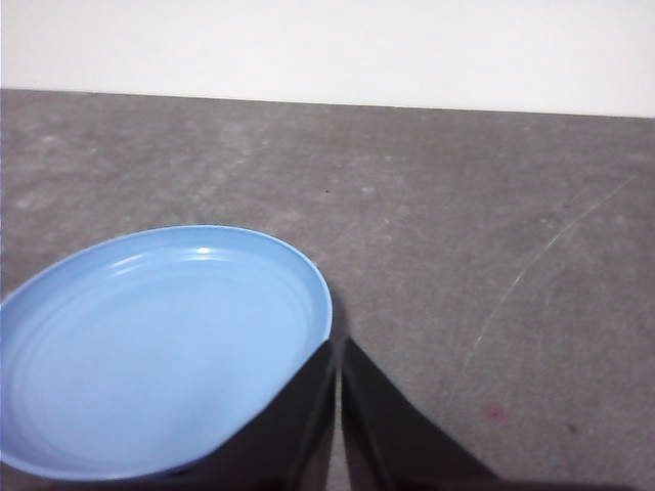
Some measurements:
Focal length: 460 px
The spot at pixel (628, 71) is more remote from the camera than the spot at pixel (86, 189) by 14 centimetres.
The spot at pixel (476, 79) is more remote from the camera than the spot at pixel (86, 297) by 32 centimetres.
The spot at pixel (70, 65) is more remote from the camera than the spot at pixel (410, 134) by 13 centimetres.
